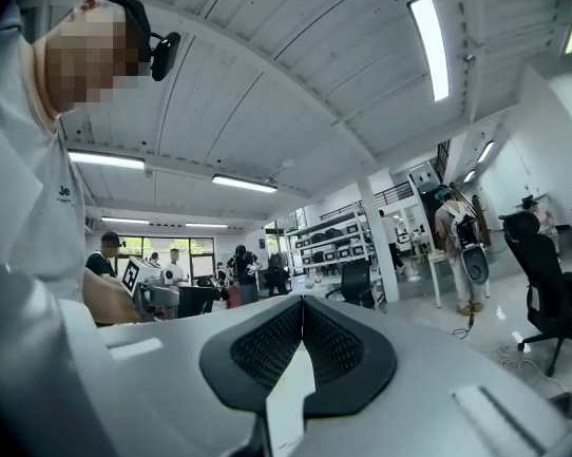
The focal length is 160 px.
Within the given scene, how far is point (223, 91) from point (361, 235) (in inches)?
114.20

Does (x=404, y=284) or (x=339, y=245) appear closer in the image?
(x=404, y=284)

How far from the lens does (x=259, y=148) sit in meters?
2.371

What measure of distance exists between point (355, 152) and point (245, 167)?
2131 mm

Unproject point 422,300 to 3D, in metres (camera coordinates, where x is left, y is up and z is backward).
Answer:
(-2.330, -1.303, -2.069)

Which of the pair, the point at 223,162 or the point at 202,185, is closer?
the point at 223,162

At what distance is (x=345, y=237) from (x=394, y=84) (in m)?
2.628

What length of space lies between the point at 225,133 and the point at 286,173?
5.090 ft

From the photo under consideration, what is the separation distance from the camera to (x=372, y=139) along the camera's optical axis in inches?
93.06

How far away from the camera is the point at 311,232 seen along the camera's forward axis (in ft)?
13.479

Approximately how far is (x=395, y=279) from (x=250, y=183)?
3.234 m

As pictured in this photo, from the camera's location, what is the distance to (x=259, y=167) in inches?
113.72

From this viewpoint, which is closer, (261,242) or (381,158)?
(381,158)

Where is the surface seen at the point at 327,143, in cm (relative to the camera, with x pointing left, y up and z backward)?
(-68.5, 145.0, -241.0)

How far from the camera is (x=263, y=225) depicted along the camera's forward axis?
17.491 ft

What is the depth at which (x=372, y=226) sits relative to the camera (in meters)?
2.974

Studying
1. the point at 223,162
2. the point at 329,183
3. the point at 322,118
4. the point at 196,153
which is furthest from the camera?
the point at 329,183

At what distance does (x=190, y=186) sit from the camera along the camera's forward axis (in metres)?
3.086

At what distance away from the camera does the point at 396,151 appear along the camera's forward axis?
2.539m

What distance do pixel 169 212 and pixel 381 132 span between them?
16.710ft

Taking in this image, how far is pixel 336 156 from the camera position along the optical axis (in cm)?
282.3

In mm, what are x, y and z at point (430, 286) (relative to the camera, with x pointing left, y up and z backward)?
(-2619, -1131, -2179)

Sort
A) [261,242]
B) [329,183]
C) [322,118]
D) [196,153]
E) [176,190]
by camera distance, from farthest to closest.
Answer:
[261,242]
[329,183]
[176,190]
[196,153]
[322,118]
